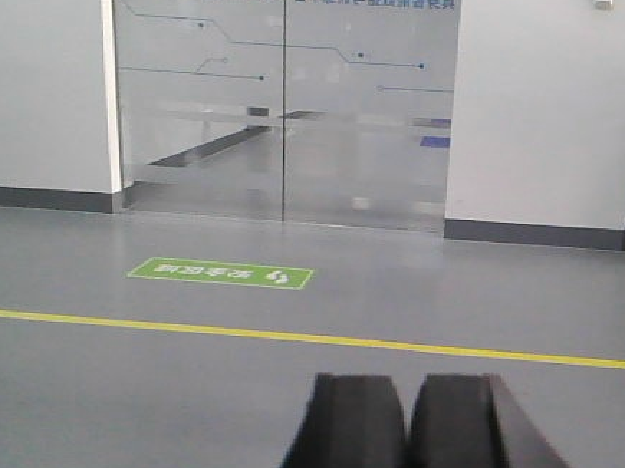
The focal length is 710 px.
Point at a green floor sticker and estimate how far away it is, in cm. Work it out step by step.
Position in the image: (160, 267)
Opposite edges: (140, 266), (308, 279)
Size in the image = √((308 - 140)² + (279 - 266)²) = 169 px
True size ≈ 72.6 cm
Depth = focal length · true size / size in the image = 710 · 72.6 / 169 = 305.0 cm
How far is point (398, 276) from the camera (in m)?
3.074
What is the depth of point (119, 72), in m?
3.729
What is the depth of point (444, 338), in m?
2.469
